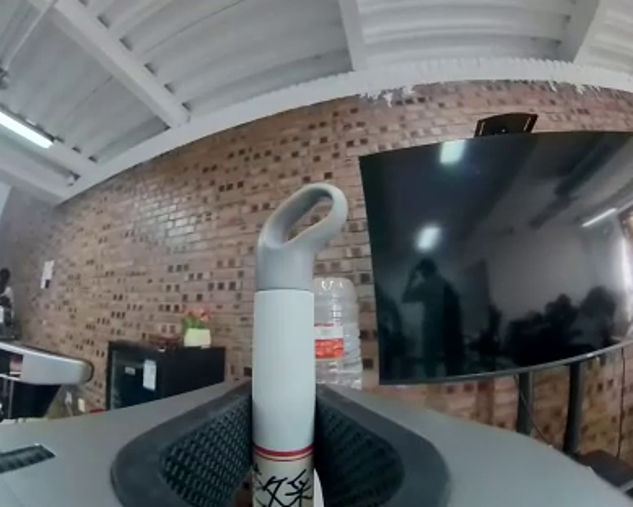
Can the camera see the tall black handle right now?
No
Give me the range from the camera to the handle. I need it in centimetres. Reply in plain English.
That's 9cm.
Find the depth of the spot at column 191, row 177. I need it in centimetres. Reply in plain English.
Roughly 158cm.
